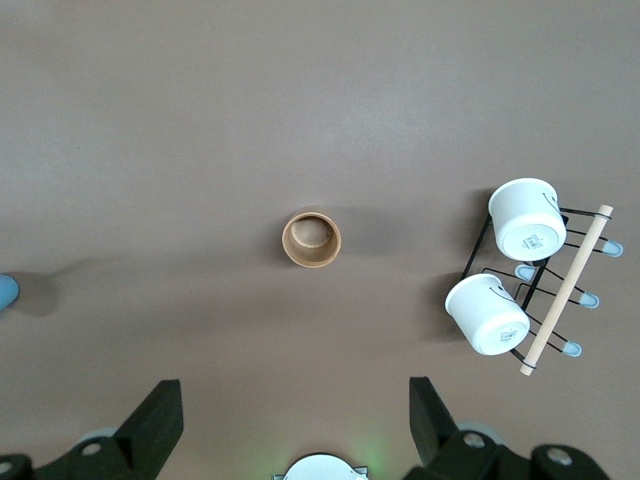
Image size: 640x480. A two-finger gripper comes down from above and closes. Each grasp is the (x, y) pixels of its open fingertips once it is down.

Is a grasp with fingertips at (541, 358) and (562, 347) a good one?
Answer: No

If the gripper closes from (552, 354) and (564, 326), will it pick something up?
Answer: Yes

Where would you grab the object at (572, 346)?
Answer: [[557, 352], [562, 328]]

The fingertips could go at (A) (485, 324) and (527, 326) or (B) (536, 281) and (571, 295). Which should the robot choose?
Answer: B

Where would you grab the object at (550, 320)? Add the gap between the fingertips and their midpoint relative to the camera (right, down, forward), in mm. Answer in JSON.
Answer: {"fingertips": [[538, 271], [571, 298]], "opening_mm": 66, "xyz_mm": [326, 61, 539]}

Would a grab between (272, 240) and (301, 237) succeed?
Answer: Yes

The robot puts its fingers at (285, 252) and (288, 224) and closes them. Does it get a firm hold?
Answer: No

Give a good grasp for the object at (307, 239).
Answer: [[317, 272], [333, 215]]

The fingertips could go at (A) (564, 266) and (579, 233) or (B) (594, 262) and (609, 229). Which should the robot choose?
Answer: B

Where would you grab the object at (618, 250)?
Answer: [[593, 259], [607, 231]]

